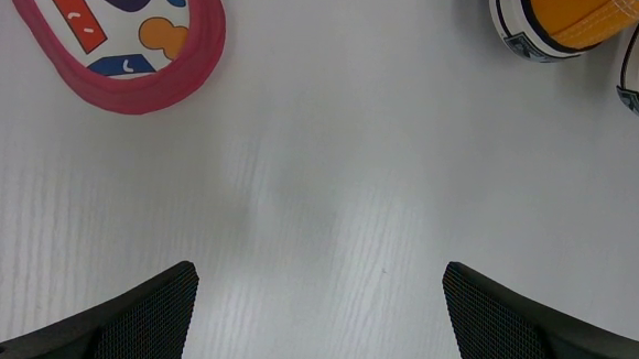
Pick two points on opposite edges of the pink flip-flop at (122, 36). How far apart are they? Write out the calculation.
Real size: about 8.5 cm
Endpoints: (34, 36), (225, 36)
Apparent size = 225 - 34 = 191 px
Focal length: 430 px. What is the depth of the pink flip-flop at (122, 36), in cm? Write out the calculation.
Distance from the camera = focal length * real size / apparent size = 430 * 8.5 / 191 = 19.1 cm
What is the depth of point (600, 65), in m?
0.30
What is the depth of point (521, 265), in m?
0.30
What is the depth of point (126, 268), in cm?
23.4
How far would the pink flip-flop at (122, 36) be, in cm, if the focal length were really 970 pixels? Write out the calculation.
Distance from the camera = focal length * real size / apparent size = 970 * 8.5 / 191 = 43.2 cm
